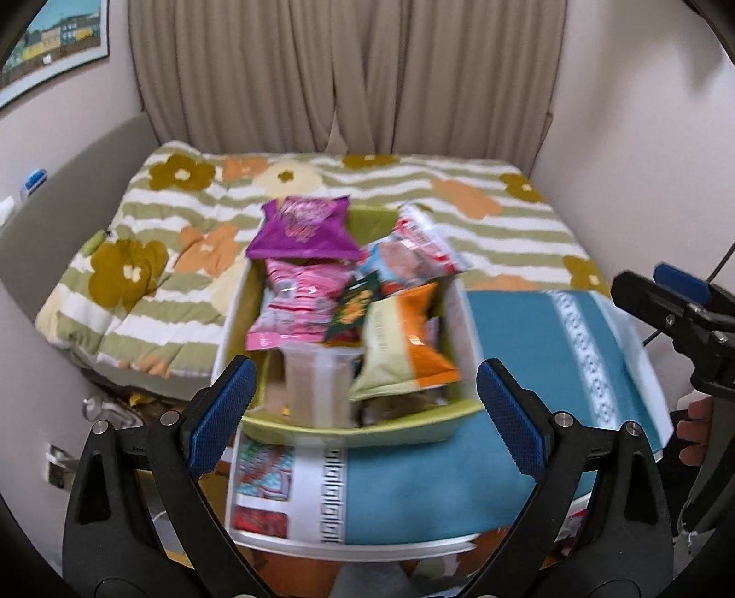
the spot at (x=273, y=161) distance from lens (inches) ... 49.4
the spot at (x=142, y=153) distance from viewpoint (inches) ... 39.0
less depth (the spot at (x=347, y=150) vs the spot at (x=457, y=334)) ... spot at (x=457, y=334)
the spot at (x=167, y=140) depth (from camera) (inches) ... 45.2
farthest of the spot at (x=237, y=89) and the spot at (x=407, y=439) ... spot at (x=237, y=89)
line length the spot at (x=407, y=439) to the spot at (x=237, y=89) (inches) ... 64.9
